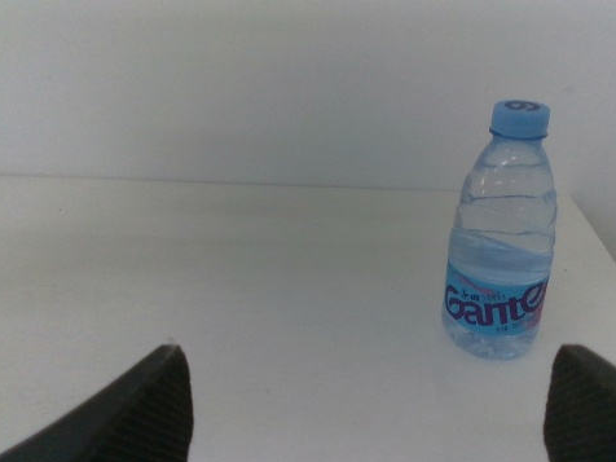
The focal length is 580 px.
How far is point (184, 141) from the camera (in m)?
0.627
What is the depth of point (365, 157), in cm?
62.6
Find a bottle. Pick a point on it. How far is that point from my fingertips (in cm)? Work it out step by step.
Where the fingertips would meet: pixel (366, 393), depth ≈ 11.9 cm
Bottle: pixel (501, 241), depth ≈ 35.3 cm
Forward = object depth - fingertip depth = 35.3 - 11.9 = 23.4 cm
Right of the fingertips ≈ 9.6 cm
Down from the fingertips ≈ -2.9 cm
Distance = √(forward² + right² + down²) = √(23.4² + 9.6² + (-2.9)²) = 25.5 cm
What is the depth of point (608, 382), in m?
0.097
